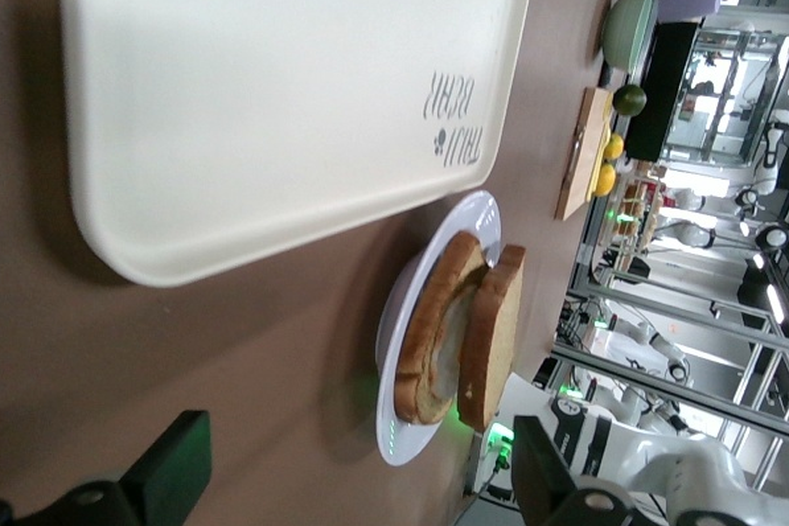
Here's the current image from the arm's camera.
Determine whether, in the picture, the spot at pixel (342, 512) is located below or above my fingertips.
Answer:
below
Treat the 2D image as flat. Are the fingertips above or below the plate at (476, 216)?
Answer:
below
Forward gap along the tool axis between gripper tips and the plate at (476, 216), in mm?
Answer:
235
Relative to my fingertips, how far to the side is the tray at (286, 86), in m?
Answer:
0.034 left
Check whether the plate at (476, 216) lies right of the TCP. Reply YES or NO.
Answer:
YES
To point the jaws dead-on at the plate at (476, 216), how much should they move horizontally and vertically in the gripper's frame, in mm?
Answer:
73 right, then 66 up
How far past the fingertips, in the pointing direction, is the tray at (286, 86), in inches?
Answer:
2.2
